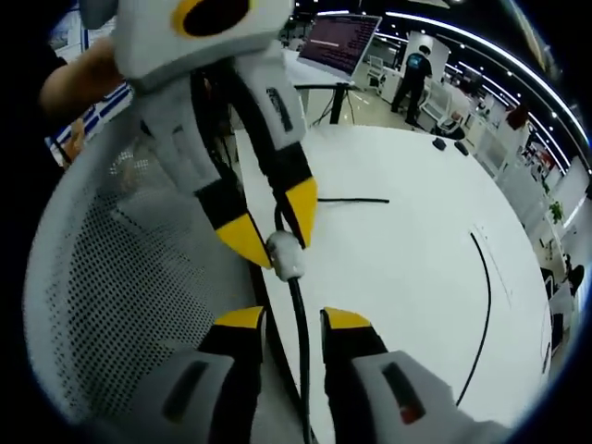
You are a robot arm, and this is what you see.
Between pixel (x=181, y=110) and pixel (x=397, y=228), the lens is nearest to pixel (x=181, y=110).
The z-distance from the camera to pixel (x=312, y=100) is 163 cm.
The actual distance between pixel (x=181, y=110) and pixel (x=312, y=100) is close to 196 cm.
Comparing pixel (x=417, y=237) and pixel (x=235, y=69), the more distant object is pixel (x=417, y=237).
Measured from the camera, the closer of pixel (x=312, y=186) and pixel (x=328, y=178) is pixel (x=312, y=186).
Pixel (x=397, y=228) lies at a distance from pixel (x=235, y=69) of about 35 cm.
